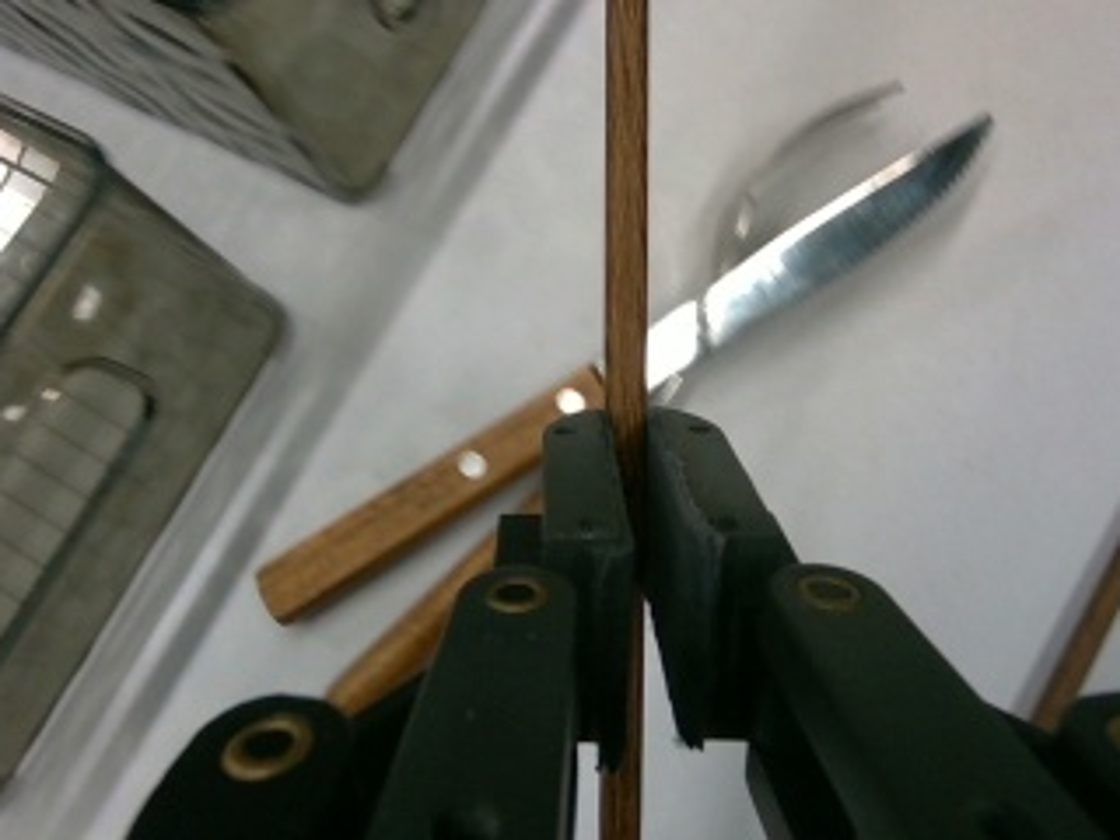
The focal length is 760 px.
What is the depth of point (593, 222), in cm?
20.4
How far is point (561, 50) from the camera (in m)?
0.217
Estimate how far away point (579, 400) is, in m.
0.178
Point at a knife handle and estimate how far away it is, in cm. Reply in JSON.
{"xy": [369, 537], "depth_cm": 18.0}
